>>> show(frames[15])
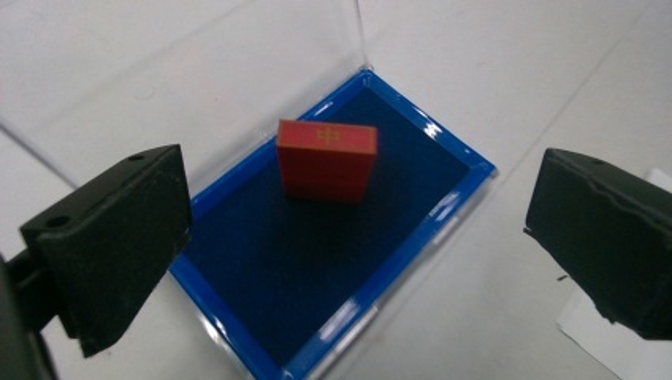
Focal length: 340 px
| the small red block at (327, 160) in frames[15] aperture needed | 3.2 centimeters |
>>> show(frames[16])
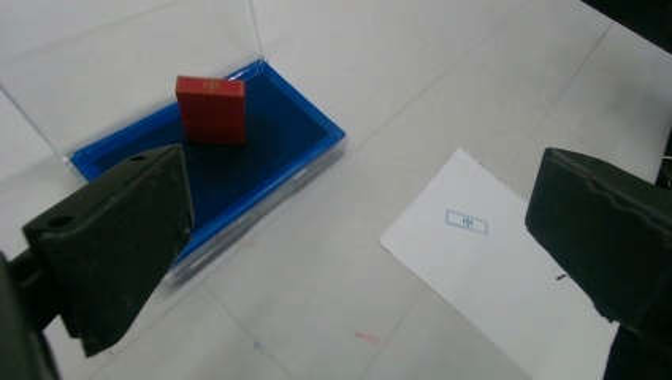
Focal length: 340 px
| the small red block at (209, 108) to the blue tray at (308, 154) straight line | 6.3 centimeters |
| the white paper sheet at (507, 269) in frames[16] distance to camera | 22.0 centimeters |
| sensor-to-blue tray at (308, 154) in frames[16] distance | 21.1 centimeters |
